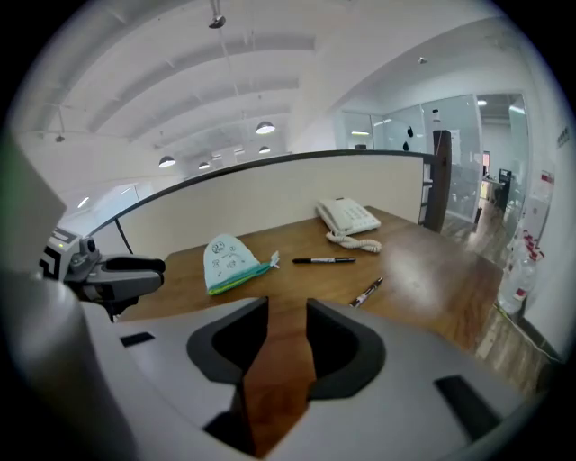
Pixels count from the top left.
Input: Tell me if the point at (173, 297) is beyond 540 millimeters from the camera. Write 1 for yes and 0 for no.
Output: 0
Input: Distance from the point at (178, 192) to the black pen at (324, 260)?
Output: Taking depth into account, the black pen at (324, 260) and the point at (178, 192) are 585 millimeters apart.
